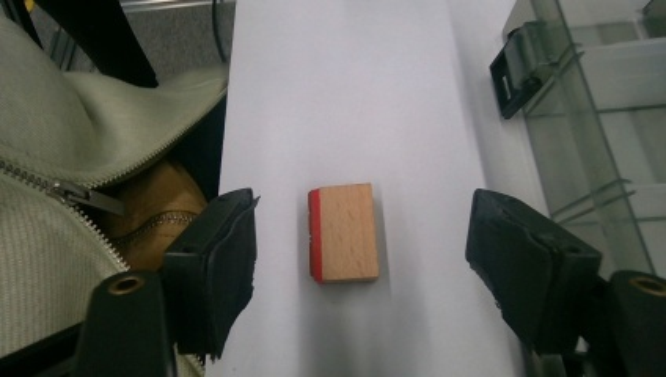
**Question:** Distance, point x=446, y=325 to the small wooden block seen at x=343, y=234?
**Answer:** 52 mm

**Question:** Which of the small wooden block seen at x=343, y=234 and point x=498, y=219 is at the greater distance from the camera?
**Answer:** the small wooden block seen at x=343, y=234

**Question:** Can you estimate how far point x=84, y=176 is from point x=283, y=187?
**Answer:** 96 mm

**Question:** how far point x=564, y=192 from point x=498, y=219
**Answer:** 58 mm

**Question:** Is point x=564, y=192 further back in the scene than point x=283, y=187? Return a boolean.
**Answer:** false

